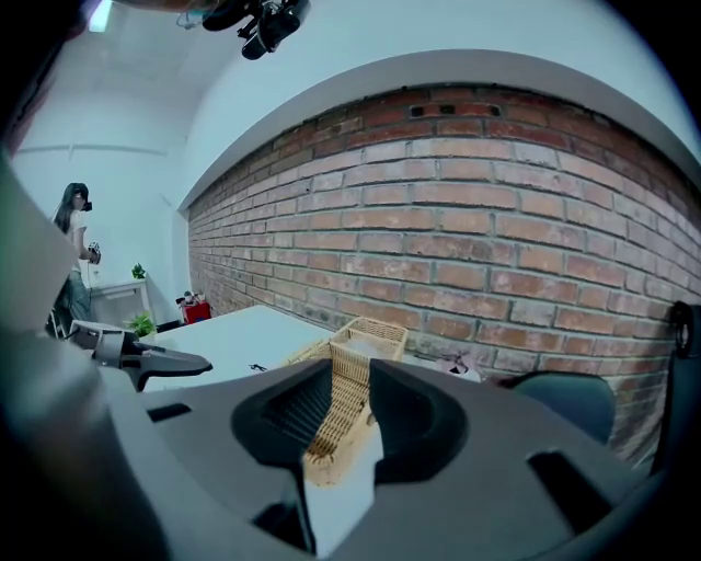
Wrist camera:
So how far is the spot at pixel (323,286) from the spot at pixel (249,217)?
a. 305mm
b. 850mm
c. 509mm
-> c
how far is it the box at pixel (347,378) to the spot at pixel (338,218)
a. 203mm
b. 57mm
c. 108mm
d. 382mm
-> d
I'm checking: the box at pixel (347,378) further than 130mm from the camera?
a. No
b. Yes
-> b
How distant is the spot at pixel (294,296) from the spot at pixel (232,245)?
a. 526mm
b. 254mm
c. 366mm
-> a
